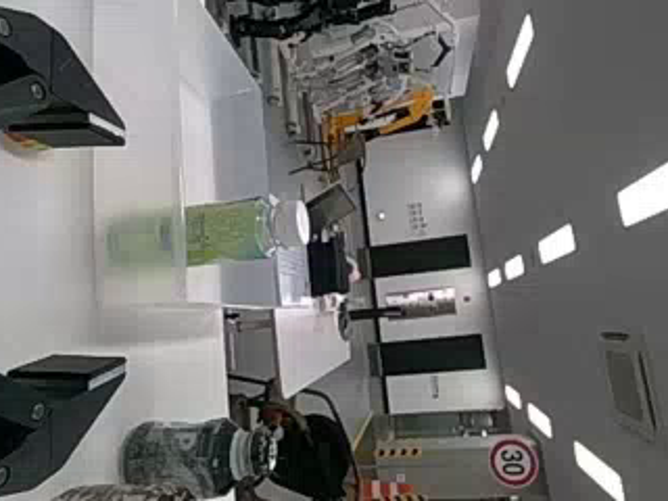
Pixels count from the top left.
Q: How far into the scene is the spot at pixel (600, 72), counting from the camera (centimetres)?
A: 348 centimeters
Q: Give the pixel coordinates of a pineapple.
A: The camera can't see the pineapple from here.
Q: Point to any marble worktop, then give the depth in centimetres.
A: I can't find the marble worktop in this picture.
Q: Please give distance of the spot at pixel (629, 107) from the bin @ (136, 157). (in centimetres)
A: 363 centimeters
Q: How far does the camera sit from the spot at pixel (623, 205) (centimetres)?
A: 332 centimeters
